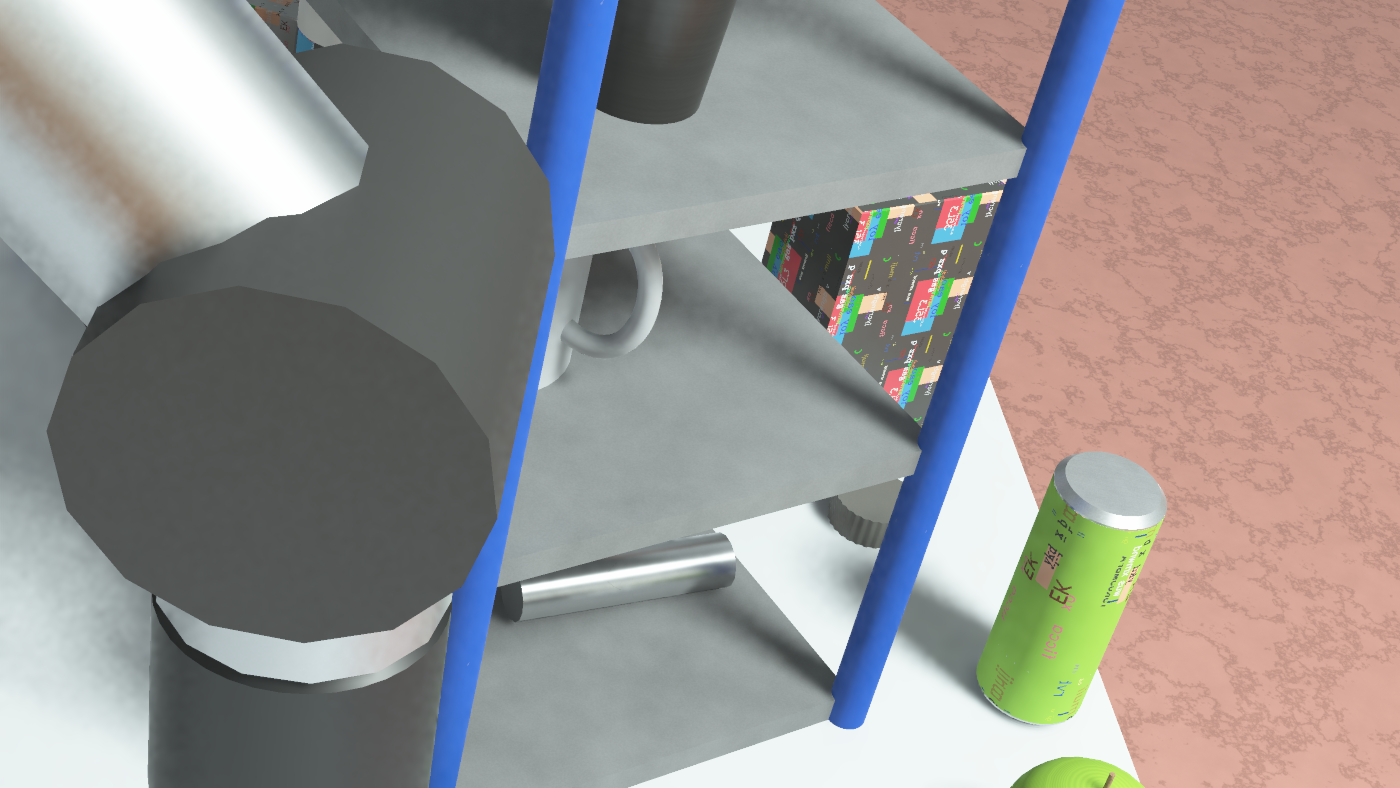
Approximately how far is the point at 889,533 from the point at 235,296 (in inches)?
22.91

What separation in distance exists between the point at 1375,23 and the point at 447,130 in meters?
3.94

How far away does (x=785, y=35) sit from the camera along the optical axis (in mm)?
869

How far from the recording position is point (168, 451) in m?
0.43

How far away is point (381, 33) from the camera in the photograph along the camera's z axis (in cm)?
80.3

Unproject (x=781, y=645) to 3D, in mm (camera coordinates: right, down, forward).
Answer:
(39, 119, 1037)

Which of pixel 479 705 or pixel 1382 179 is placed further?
pixel 1382 179

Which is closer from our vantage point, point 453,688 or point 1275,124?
point 453,688

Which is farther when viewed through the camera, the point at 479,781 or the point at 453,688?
the point at 479,781

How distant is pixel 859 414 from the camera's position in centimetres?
93.7

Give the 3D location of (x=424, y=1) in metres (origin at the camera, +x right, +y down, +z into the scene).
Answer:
(-0.104, -0.149, 0.829)

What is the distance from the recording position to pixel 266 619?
45.4 centimetres

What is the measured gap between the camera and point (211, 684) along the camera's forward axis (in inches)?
19.22

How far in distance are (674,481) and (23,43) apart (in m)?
0.50

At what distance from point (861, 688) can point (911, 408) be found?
22.4 centimetres

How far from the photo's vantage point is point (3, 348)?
111.1 cm

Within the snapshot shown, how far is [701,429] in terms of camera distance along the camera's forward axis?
0.91 m
